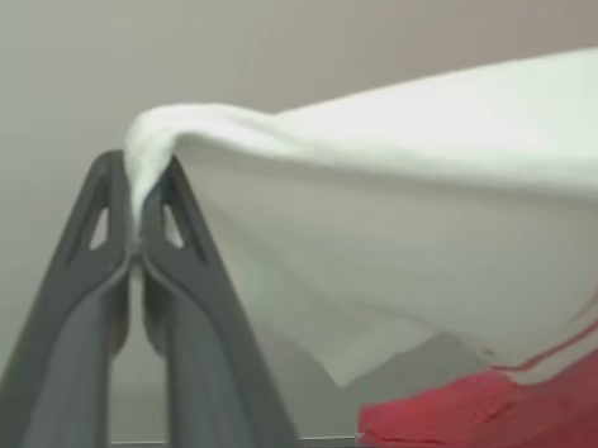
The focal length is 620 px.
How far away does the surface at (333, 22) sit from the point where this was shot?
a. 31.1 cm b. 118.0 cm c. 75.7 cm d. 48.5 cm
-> a
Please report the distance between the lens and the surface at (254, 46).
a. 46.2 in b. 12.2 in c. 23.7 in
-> b
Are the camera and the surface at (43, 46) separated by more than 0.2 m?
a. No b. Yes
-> b
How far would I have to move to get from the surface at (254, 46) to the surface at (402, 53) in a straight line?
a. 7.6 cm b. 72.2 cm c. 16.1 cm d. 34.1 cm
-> a
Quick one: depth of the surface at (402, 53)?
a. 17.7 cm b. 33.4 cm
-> b
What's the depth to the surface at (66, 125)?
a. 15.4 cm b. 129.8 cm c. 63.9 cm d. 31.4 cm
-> d
